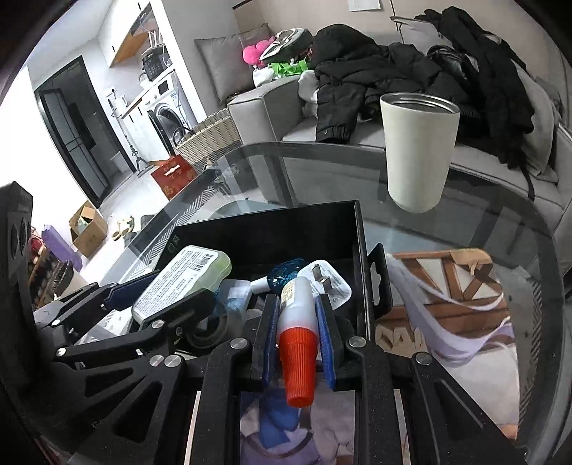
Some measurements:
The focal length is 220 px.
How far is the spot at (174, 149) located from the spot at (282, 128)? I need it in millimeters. Somewhere around 963 mm.
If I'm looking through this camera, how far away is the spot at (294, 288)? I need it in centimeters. It's 12.5 cm away.
